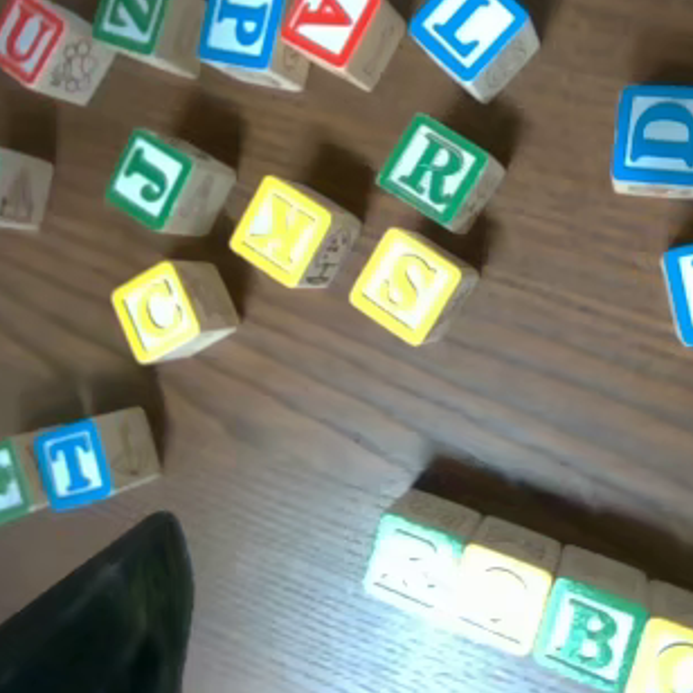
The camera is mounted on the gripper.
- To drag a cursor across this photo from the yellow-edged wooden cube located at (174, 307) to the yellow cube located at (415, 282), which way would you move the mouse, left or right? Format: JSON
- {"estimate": "right"}
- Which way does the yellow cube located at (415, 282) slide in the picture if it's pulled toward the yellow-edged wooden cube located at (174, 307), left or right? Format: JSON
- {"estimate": "left"}
